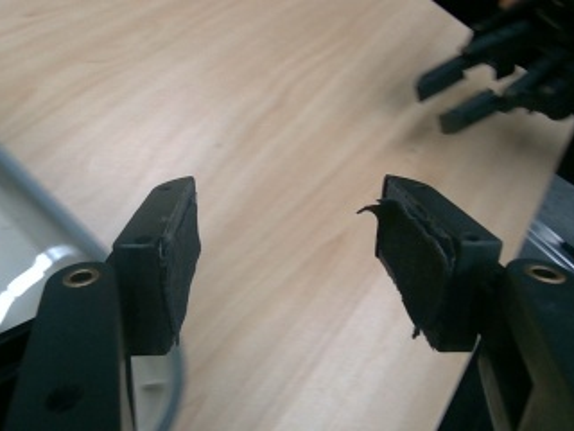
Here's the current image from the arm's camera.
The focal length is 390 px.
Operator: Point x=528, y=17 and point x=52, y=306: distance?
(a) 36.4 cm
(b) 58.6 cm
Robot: (a) 36.4 cm
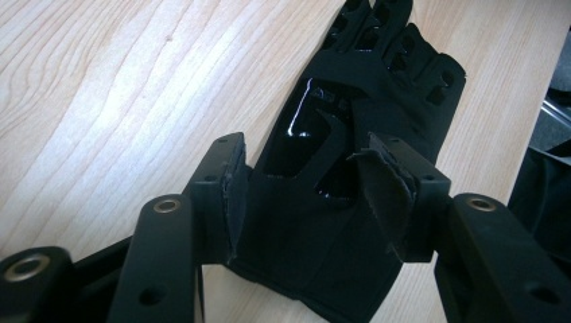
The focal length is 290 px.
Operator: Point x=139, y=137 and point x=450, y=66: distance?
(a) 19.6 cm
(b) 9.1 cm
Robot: (a) 19.6 cm
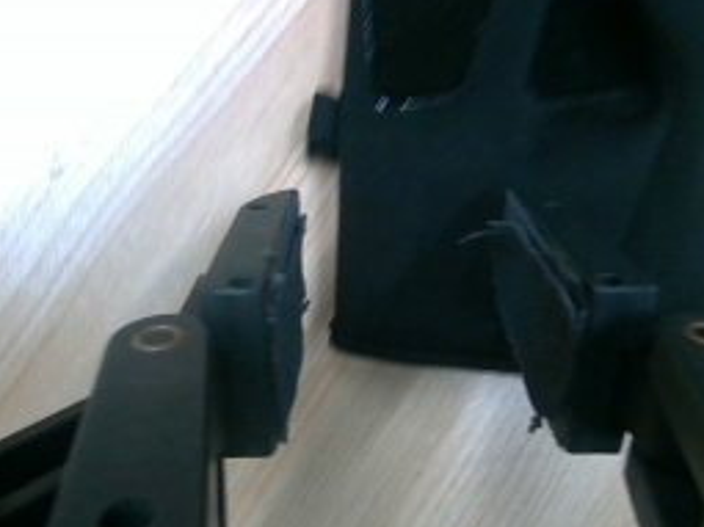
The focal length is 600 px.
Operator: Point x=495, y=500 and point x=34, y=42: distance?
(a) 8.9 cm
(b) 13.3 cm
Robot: (b) 13.3 cm
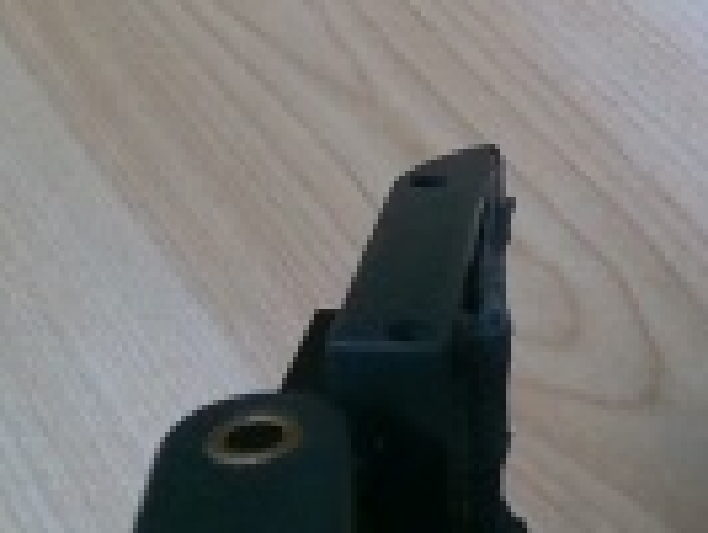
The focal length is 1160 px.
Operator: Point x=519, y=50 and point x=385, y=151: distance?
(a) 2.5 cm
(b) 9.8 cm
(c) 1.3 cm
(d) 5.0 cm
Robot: (a) 2.5 cm
